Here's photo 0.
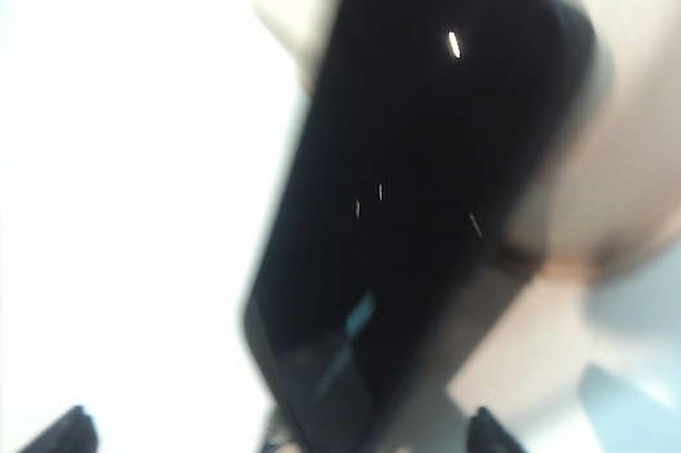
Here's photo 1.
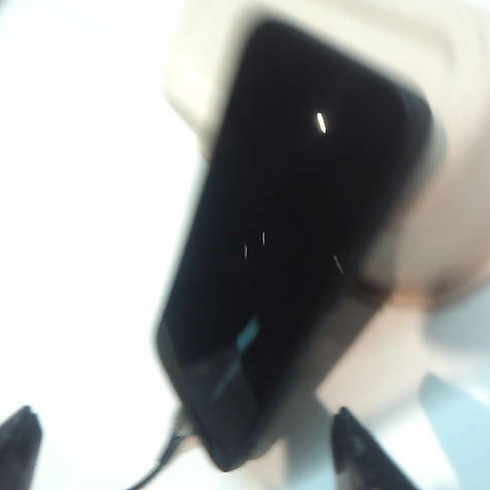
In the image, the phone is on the right.
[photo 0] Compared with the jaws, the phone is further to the right in the image.
